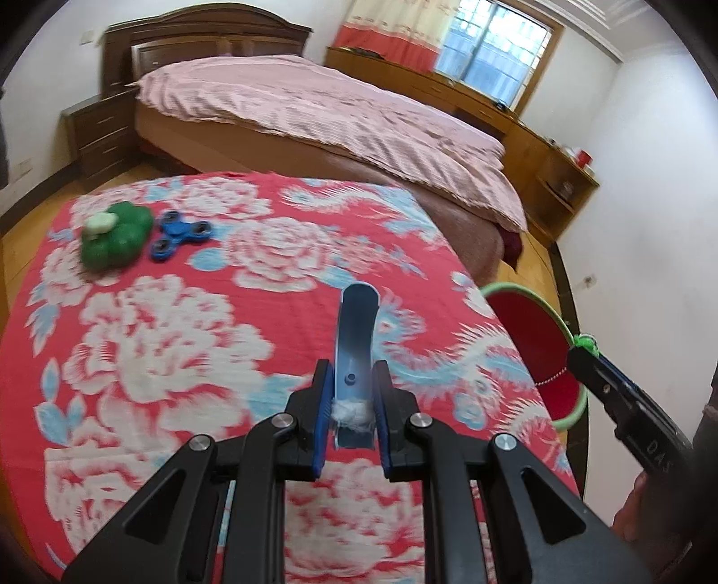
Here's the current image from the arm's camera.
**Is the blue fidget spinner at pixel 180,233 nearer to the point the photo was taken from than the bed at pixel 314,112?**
Yes

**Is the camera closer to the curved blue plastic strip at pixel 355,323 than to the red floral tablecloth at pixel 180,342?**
Yes

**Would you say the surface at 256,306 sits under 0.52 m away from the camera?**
Yes

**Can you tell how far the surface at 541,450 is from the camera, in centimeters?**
About 19.9 cm

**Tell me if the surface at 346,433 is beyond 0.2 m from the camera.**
No

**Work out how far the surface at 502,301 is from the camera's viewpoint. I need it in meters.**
About 0.406 m

